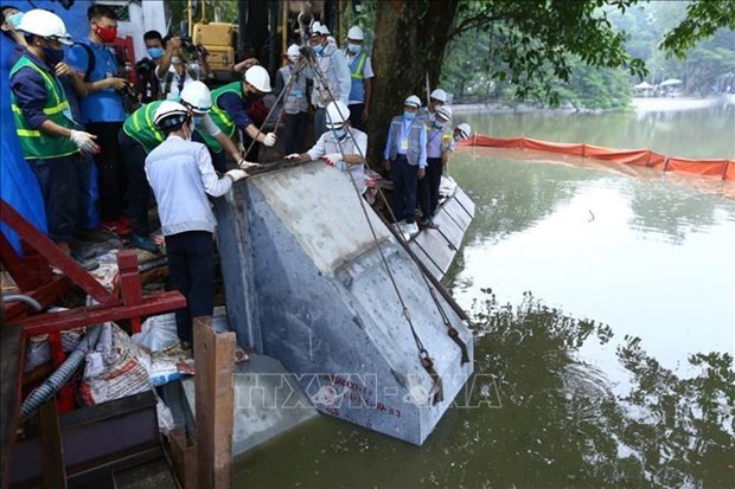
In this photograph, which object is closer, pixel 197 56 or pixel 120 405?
pixel 120 405

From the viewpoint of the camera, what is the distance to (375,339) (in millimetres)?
3783

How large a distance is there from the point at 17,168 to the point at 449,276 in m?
5.16

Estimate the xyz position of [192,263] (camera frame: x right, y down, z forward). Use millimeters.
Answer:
(-1271, 138, 3875)

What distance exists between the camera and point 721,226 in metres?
10.2

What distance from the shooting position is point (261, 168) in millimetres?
4199

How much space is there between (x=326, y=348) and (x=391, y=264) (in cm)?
97

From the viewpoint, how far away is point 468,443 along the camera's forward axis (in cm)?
394

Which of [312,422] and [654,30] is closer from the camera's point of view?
[312,422]

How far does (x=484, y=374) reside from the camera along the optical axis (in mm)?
4848

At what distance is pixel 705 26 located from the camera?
8211mm

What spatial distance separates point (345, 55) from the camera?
23.2 feet

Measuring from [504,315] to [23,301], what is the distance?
15.8 feet

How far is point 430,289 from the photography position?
4.46 metres

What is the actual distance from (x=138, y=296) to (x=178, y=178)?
1249 millimetres

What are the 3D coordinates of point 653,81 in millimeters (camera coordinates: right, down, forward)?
(37094, -21197, 69062)

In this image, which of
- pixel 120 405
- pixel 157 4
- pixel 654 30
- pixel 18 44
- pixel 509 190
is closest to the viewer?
pixel 120 405

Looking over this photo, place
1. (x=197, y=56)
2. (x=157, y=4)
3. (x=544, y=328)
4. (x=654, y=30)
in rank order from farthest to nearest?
(x=654, y=30) > (x=157, y=4) > (x=197, y=56) > (x=544, y=328)

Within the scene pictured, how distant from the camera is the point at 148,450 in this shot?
2.97 meters

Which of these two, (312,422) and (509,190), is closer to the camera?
(312,422)

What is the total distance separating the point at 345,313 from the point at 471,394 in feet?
4.85

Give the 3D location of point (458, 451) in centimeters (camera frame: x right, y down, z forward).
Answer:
(65, 150, 385)

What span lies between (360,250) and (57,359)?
223 cm
